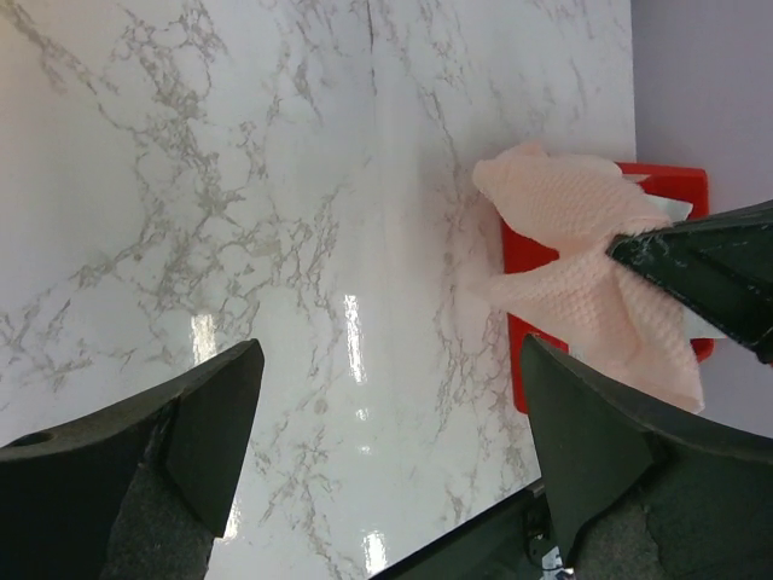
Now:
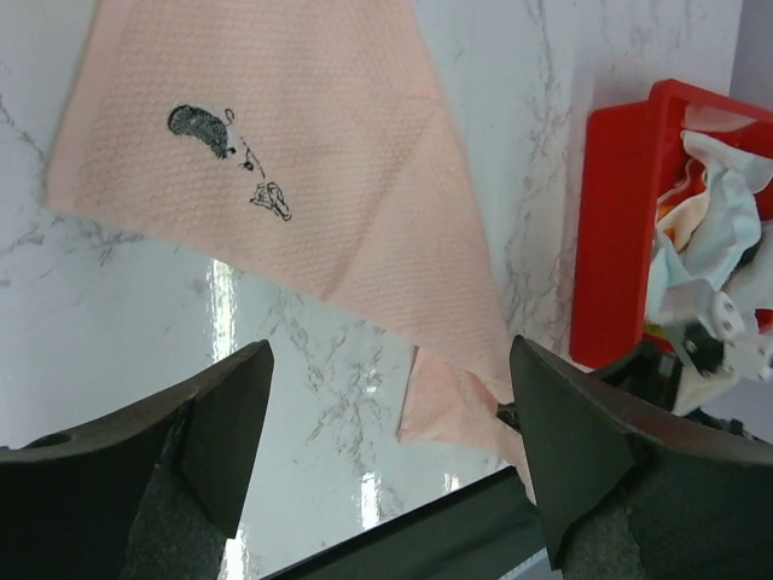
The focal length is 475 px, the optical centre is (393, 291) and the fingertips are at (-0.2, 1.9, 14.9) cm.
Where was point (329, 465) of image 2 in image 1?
[284, 543]
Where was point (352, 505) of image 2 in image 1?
[311, 579]
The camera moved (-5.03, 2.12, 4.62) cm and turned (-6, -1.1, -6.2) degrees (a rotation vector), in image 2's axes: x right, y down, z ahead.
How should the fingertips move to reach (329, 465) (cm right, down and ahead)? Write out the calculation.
Same point in image 1: (284, 543)
Lens distortion: small
Corrected for the turn = (284, 543) rotated by (6, 1.1, 6.2) degrees = (276, 470)
Disparity in x = 276 - 329 = -53 px
Pixels from centre = 276 - 393 = -117 px
Depth = (focal length * move right - pixels from centre * move ahead) / disparity = (475 * (-5.03) - (-117) * 4.62) / (-53) = (-2389.25 - (-540.54)) / (-53) = -1848.71 / (-53) = 34.9 cm
Right of the camera = (x - centre x) * depth / focal length = (329 - 393) * 34.9 / 475 = -4.7 cm
Down from the camera = (y - centre y) * depth / focal length = (465 - 291) * 34.9 / 475 = 12.8 cm
Offset = (right, down, depth) - fingertips = (-4.7, 12.8, 34.9) - (-0.2, 1.9, 14.9) = (-4.5, 10.9, 20.0) cm
Between the fingers? no
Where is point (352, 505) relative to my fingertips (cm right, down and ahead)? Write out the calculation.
Same point in image 1: (311, 579)
Lens distortion: small
Corrected for the turn = (311, 579) rotated by (6, 1.1, 6.2) degrees = (298, 505)
Disparity in x = 298 - 352 = -54 px
Pixels from centre = 298 - 393 = -95 px
Depth = (focal length * move right - pixels from centre * move ahead) / disparity = (475 * (-5.03) - (-95) * 4.62) / (-54) = (-2389.25 - (-438.9)) / (-54) = -1950.35 / (-54) = 36.1 cm
Right of the camera: about -3.2 cm
Down from the camera: about 16.4 cm
Offset = (right, down, depth) - fingertips = (-3.2, 16.4, 36.1) - (-0.2, 1.9, 14.9) = (-3.0, 14.5, 21.2) cm
Between the fingers? no
